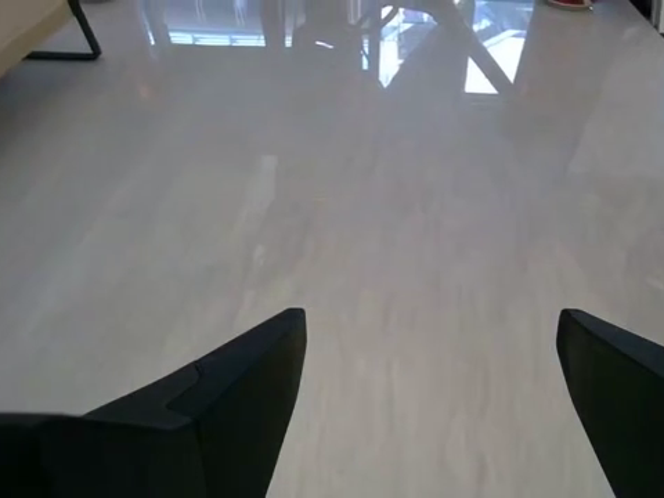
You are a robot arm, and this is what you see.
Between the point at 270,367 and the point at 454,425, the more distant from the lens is the point at 454,425.
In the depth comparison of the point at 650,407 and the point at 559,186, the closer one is the point at 650,407.
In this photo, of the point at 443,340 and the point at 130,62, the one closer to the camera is the point at 443,340.
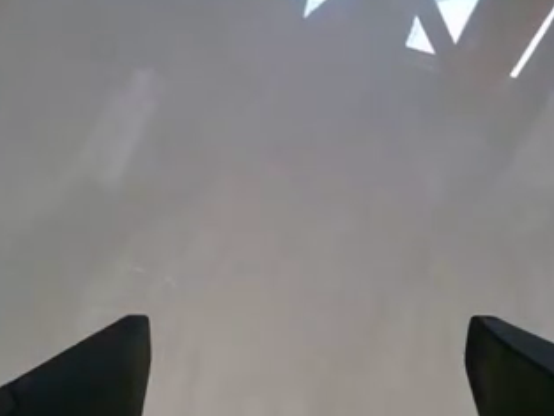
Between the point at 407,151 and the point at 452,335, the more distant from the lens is the point at 407,151.
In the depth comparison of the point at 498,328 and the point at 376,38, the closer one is the point at 498,328.
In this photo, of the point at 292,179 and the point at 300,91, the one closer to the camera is the point at 292,179.
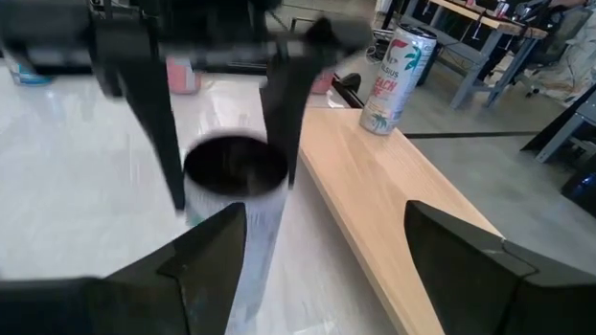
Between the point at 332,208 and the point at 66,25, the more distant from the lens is the point at 332,208.
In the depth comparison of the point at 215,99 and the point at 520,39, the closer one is the point at 215,99.
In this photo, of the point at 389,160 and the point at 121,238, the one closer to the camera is the point at 121,238.
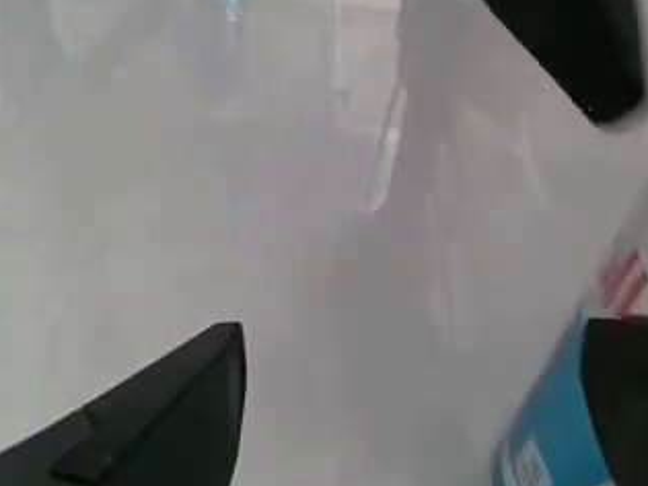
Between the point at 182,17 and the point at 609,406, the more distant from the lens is the point at 182,17.
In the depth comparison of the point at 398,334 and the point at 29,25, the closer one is the point at 398,334.
